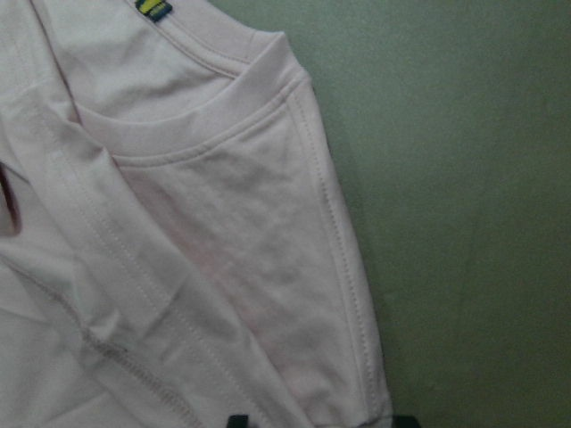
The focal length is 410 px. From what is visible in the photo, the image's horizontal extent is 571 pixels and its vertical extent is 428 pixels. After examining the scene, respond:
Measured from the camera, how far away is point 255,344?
0.17 metres

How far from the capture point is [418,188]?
158 millimetres

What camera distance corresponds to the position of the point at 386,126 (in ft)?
0.53

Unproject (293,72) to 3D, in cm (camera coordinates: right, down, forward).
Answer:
(0.3, -5.9, 17.2)

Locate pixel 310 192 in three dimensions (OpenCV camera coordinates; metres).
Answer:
(0.009, -0.008, 0.167)

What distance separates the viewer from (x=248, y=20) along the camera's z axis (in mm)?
181

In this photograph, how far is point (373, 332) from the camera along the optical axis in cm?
15.7

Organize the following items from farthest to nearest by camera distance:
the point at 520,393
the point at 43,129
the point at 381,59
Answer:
1. the point at 43,129
2. the point at 381,59
3. the point at 520,393

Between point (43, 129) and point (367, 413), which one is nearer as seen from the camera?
point (367, 413)

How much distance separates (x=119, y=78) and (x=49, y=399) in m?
0.15

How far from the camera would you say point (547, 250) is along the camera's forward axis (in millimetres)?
146

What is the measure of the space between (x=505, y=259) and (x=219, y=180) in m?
0.12

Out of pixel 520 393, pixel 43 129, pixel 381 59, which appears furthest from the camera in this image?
pixel 43 129

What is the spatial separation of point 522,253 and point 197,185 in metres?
0.13

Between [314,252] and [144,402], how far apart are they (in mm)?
96

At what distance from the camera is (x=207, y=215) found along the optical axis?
0.577ft

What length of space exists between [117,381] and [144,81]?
13.3 cm

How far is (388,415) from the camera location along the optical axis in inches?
6.04

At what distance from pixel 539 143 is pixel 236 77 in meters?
0.12

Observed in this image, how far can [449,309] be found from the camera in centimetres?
15.2

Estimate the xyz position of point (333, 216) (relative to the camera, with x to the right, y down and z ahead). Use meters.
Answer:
(0.018, 0.001, 0.164)

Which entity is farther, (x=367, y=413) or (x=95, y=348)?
(x=95, y=348)

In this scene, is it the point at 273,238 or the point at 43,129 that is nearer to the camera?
the point at 273,238
